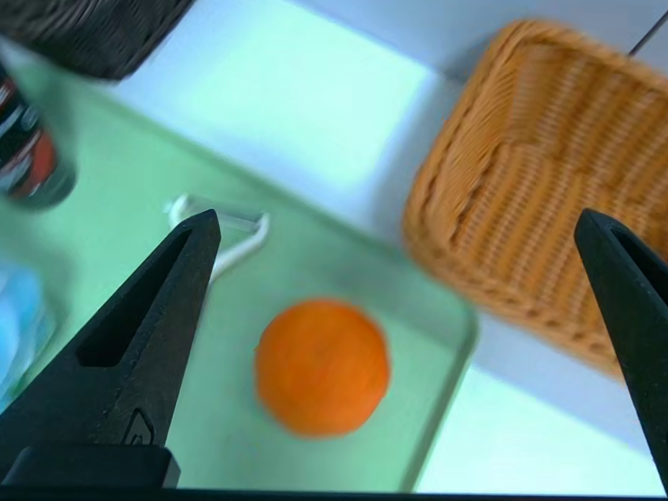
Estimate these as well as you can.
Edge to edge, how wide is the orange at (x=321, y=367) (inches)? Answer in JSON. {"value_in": 2.7}
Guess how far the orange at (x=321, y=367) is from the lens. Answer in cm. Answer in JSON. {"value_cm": 22.1}
